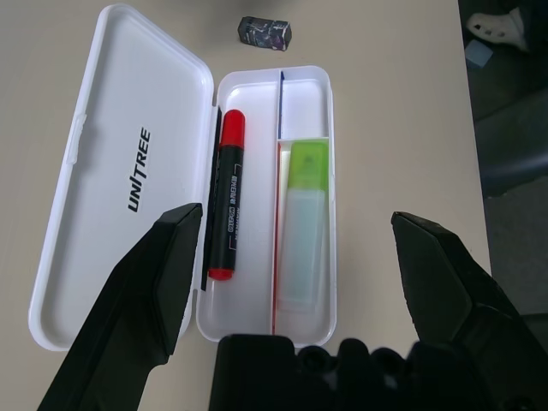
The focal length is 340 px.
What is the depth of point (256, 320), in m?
0.21
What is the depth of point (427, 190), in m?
0.22
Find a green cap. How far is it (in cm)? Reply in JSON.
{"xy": [309, 163], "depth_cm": 23.1}
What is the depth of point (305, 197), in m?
0.23
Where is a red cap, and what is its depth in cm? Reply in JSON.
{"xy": [235, 119], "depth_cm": 25.2}
